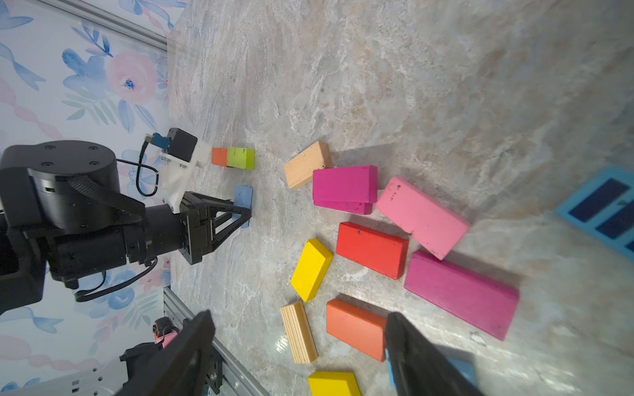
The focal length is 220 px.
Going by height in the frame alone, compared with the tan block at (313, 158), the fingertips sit lower.
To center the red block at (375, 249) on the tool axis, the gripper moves 61 mm to the right and 35 mm down.
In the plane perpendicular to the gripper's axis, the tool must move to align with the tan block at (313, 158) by 9 mm to the right and 16 mm up.
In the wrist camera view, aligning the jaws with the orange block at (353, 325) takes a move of 46 mm to the right and 104 mm down.
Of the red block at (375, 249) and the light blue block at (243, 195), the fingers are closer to the red block.
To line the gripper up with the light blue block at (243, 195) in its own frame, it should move 97 mm to the left and 65 mm down.
